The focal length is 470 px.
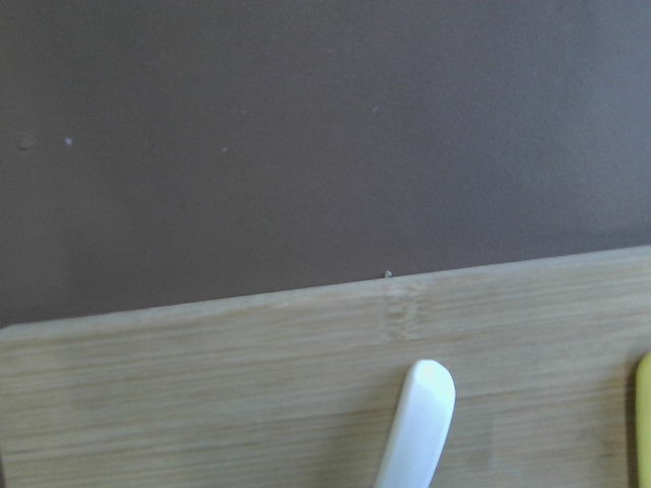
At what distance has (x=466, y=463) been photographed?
0.162 m

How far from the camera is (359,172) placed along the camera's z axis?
0.171 meters

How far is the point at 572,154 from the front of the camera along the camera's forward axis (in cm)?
17.2

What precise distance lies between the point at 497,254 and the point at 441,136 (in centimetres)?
4.8

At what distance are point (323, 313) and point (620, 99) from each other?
13.3cm

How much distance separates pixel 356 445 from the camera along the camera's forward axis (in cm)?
16.1

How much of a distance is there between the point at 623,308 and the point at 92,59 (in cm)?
20.4

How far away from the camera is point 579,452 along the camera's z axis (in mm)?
163

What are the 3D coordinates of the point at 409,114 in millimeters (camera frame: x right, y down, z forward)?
(30, -46, 170)

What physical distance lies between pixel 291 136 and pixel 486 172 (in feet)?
0.237

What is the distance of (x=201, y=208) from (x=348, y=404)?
0.086 m

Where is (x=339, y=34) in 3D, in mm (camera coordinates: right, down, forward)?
(4, -74, 168)

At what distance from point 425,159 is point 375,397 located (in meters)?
0.086

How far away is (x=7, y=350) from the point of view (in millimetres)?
158

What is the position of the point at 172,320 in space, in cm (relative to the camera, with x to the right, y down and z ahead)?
(-5.2, 2.6, 15.8)

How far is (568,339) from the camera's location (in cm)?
16.0

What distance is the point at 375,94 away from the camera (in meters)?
0.169

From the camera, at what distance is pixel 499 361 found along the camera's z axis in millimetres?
160
